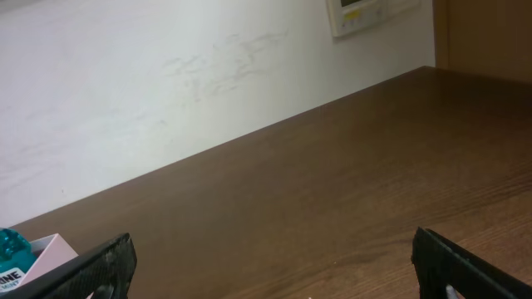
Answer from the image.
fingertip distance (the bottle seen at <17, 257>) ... 31.8 cm.
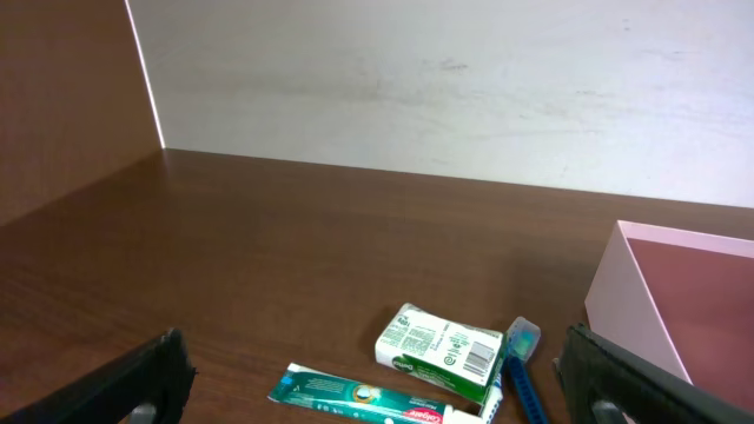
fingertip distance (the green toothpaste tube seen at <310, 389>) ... 20.1 cm.
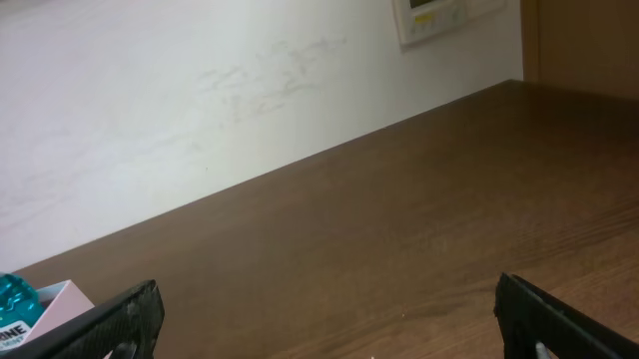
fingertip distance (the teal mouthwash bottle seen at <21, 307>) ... 31.7 cm.
